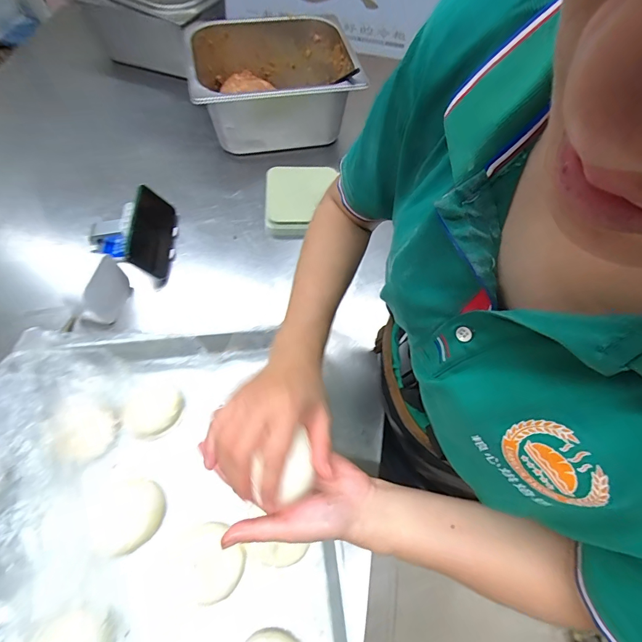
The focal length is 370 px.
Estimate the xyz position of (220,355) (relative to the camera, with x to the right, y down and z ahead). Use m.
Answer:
(-0.155, 0.053, 0.569)

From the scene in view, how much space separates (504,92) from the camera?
0.668 ft

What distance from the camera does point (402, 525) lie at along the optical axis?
0.312 meters

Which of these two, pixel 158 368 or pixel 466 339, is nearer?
pixel 466 339

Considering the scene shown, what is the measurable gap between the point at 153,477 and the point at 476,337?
462mm

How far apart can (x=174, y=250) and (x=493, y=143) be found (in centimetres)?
59.0

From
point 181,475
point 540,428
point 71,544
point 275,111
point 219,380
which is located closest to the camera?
point 540,428

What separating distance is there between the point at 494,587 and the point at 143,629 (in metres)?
0.396

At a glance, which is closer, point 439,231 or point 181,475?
point 439,231

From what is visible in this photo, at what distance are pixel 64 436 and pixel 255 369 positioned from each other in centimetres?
26.2

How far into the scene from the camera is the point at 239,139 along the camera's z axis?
761mm

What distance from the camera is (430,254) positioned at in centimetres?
26.1

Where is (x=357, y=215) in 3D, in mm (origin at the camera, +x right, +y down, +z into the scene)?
(41, -119, 413)

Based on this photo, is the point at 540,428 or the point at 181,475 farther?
the point at 181,475

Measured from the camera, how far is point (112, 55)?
0.877 metres

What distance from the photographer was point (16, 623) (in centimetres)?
37.2

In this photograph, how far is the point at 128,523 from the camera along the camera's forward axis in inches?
18.06

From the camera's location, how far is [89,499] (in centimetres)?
46.4

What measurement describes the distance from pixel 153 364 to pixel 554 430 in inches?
20.63

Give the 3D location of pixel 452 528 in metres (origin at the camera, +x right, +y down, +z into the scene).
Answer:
(0.111, 0.175, 0.309)

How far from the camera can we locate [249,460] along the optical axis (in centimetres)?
28.2

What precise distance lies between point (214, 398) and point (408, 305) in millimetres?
376

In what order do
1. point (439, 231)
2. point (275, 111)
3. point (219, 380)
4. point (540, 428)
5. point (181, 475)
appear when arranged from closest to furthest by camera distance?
point (540, 428), point (439, 231), point (181, 475), point (219, 380), point (275, 111)
